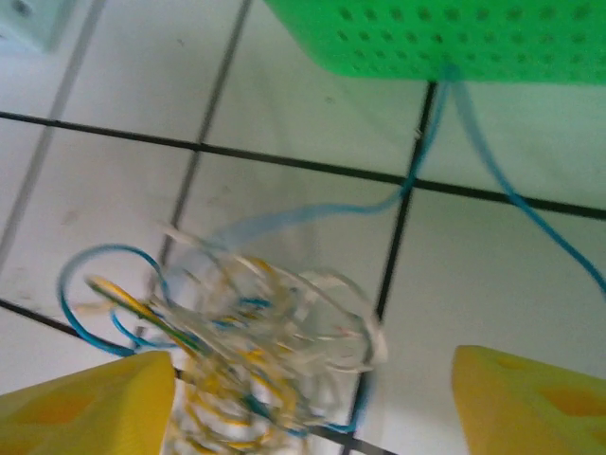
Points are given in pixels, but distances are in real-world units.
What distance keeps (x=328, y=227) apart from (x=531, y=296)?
77 millimetres

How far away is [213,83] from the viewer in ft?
0.607

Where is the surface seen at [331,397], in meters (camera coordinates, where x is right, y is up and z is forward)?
(0.011, -0.062, 0.139)

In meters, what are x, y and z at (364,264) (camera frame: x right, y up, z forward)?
(0.024, -0.013, 0.147)

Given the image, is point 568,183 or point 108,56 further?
point 108,56

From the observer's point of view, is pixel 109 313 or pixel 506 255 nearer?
pixel 506 255

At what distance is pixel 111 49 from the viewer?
0.210 meters

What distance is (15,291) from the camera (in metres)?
0.191

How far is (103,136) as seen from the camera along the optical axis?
0.648 feet

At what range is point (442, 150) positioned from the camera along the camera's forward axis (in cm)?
14.8

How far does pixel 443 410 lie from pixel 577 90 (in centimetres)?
12.8

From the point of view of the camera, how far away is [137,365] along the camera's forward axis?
0.265ft

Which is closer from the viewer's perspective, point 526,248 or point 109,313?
point 526,248

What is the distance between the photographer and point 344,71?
0.154 metres

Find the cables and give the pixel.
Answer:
(276, 352)

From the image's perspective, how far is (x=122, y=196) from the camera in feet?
0.608

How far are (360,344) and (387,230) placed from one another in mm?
45

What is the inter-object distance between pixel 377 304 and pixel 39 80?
9.16 inches
